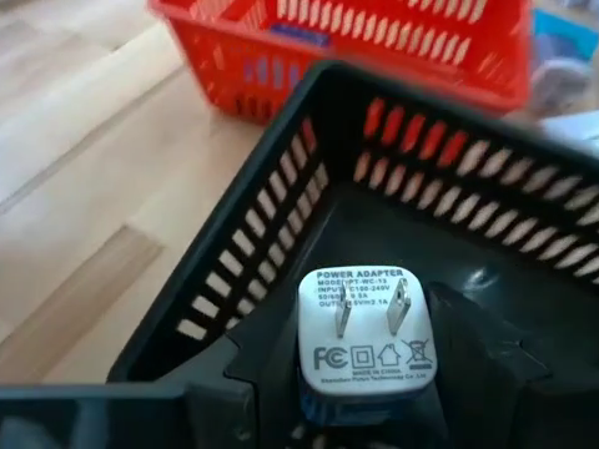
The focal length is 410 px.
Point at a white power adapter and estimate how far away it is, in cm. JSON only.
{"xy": [366, 337], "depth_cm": 9.3}
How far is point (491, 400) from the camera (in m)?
0.07
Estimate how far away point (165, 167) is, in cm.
18.5
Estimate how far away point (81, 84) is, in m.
0.21
